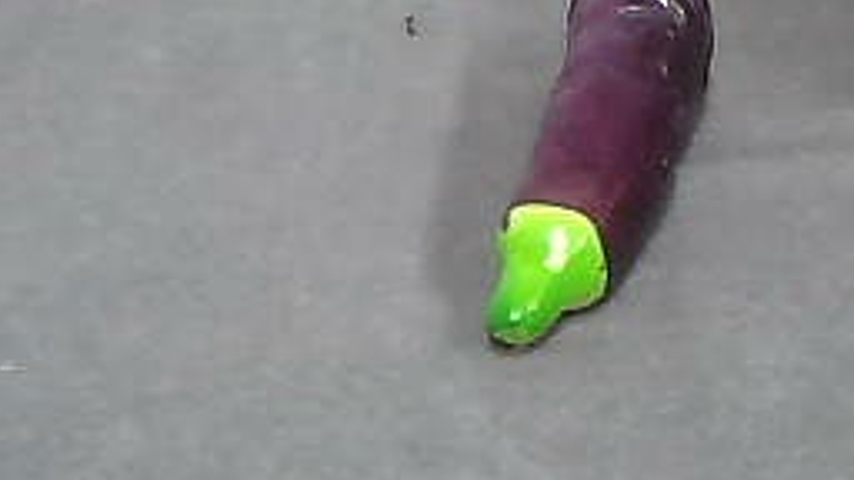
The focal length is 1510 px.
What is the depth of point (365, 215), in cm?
41.2
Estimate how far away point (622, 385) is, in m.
0.344
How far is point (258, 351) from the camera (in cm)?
36.0
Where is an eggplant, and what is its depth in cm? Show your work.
Location: (632, 81)
Edge pixels: (538, 139), (669, 178)
Apparent span = √((669 - 538)² + (178 - 139)²) = 137 px
Real span ≈ 3.7 cm
Distance = focal length · real span / apparent span = 1510 · 3.7 / 137 = 40.8 cm
